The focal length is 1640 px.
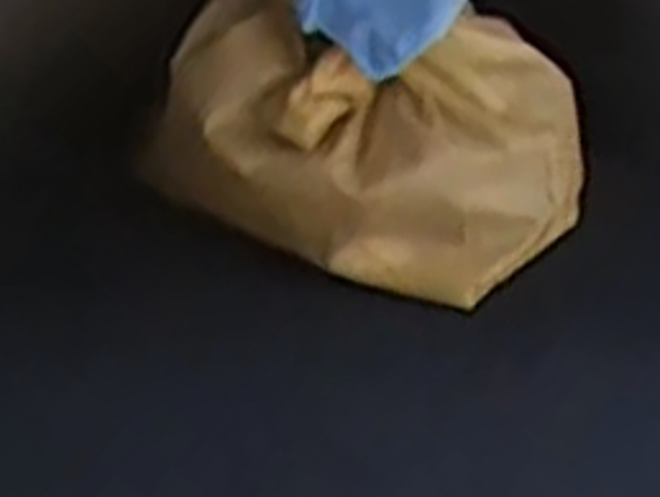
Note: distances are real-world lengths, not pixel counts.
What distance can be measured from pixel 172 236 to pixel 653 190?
0.992 ft

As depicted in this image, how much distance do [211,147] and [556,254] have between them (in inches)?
8.61

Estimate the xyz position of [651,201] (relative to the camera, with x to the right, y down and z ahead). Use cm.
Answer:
(20.1, -3.0, 102.7)

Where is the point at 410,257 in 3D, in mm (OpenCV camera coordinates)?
(46, 5, 946)

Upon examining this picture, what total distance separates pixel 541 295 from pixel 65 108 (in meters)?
0.30

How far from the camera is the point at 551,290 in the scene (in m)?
0.97

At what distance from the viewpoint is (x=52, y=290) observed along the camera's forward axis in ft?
3.21

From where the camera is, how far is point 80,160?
0.98 m

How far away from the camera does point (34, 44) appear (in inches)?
37.19

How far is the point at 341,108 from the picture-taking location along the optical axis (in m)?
0.98

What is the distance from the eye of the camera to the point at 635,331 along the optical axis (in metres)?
0.93

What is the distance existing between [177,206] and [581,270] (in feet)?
0.82

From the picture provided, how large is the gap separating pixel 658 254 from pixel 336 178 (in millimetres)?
202

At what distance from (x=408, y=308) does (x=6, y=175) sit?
247mm

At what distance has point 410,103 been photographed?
0.96 meters

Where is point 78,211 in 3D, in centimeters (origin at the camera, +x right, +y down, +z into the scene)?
(-15.0, -2.2, 98.2)

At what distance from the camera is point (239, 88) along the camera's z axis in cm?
99.2

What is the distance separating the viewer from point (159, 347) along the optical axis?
99.1cm
